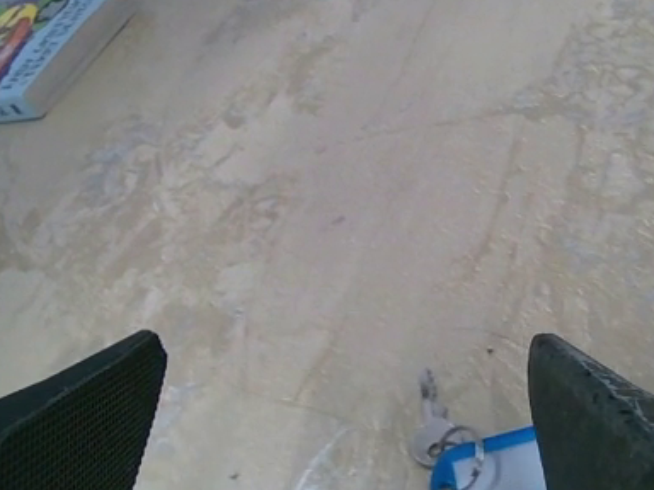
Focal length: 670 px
Identify whether the blue tag located at <496, 475> is left or right of the gripper in the image.
Answer:
Right for the blue tag located at <496, 475>.
